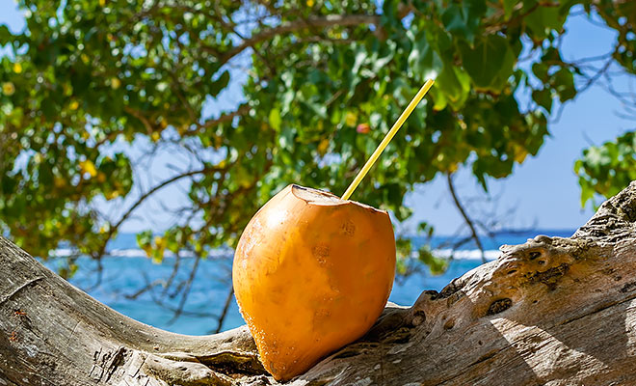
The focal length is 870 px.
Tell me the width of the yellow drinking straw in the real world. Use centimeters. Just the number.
0.6

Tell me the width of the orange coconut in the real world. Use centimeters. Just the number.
15.5

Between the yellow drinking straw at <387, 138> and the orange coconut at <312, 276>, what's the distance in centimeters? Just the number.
16.1

